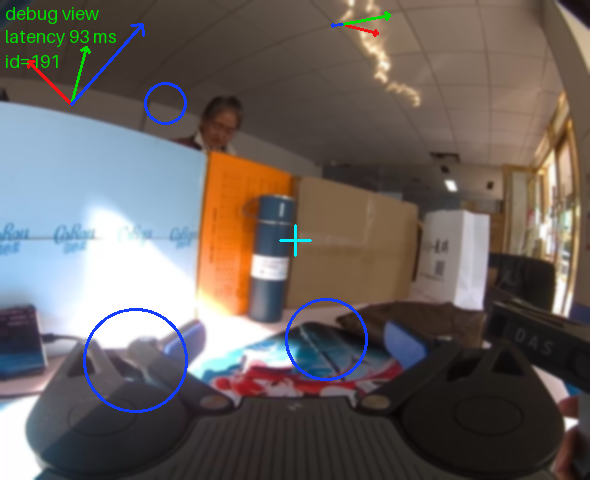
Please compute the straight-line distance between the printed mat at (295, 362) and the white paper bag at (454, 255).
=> approx. 544 mm
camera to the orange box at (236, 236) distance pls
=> approx. 476 mm
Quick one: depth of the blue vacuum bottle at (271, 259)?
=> approx. 460 mm
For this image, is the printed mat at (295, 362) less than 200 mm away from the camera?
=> no
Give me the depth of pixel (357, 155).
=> approx. 5185 mm
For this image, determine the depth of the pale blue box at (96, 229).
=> approx. 256 mm
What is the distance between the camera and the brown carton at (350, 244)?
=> approx. 618 mm
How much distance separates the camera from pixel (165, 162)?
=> approx. 335 mm
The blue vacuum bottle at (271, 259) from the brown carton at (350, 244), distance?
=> approx. 231 mm
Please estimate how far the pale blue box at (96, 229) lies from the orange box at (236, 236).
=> approx. 253 mm
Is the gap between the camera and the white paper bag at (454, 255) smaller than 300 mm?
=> no
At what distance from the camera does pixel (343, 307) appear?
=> approx. 620 mm
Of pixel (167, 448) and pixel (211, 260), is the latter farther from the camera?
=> yes
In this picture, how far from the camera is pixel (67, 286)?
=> approx. 224 mm
